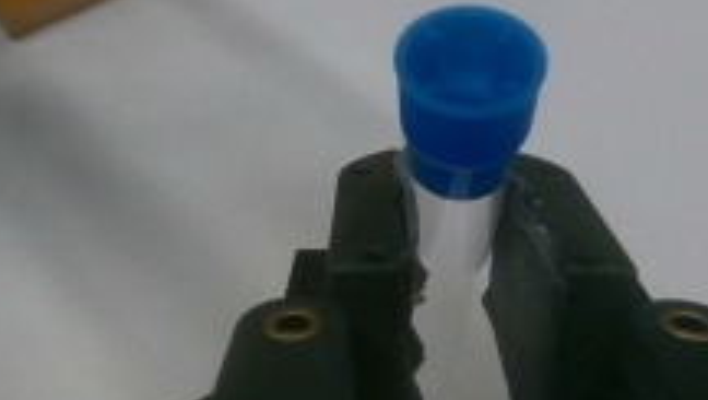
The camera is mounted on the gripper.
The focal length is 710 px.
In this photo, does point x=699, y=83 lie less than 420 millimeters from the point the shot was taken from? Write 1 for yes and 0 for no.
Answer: 1
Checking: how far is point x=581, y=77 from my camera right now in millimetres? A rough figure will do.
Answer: 291 millimeters.
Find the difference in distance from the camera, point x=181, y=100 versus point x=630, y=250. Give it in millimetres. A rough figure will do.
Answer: 48 millimeters.
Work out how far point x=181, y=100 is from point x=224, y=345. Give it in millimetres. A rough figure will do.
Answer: 111 millimeters.
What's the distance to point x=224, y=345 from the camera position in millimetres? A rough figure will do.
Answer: 222 millimeters.
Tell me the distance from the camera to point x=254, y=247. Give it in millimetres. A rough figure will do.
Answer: 244 millimeters.
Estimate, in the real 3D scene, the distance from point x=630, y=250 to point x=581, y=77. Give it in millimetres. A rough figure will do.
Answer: 86 millimeters.
